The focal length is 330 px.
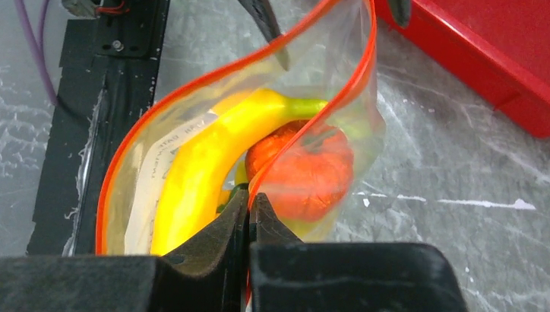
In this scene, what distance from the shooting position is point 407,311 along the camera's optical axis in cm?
3.1

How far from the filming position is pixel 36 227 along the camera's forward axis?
0.360 metres

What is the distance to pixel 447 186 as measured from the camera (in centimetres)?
36.1

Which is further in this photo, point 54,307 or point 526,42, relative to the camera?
point 526,42

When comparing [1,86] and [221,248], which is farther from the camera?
[1,86]

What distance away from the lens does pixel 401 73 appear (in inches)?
15.21

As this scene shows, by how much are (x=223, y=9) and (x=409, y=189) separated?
1.008 ft

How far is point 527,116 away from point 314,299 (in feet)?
1.329

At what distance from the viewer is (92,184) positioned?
1.212 ft

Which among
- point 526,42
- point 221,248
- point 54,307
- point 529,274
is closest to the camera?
point 54,307

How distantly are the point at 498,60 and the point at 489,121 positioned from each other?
9.3 centimetres

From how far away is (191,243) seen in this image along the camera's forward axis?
0.089 meters

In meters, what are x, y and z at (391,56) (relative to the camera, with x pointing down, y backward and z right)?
(-0.116, -0.391, 0.137)

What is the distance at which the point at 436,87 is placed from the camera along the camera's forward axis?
382mm

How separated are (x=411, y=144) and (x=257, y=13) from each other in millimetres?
270

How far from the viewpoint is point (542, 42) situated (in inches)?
15.13

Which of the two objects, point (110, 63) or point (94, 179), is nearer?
point (94, 179)

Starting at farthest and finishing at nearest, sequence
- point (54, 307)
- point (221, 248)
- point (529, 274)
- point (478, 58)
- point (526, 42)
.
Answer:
point (526, 42)
point (529, 274)
point (478, 58)
point (221, 248)
point (54, 307)

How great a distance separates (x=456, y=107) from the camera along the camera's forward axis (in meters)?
0.377

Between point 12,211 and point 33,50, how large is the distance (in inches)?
7.85

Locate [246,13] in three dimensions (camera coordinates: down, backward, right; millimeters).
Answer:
(-177, -408, -36)

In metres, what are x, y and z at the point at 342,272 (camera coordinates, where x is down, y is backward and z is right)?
(0.012, -0.033, 0.007)

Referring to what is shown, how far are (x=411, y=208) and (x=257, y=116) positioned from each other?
0.236 metres
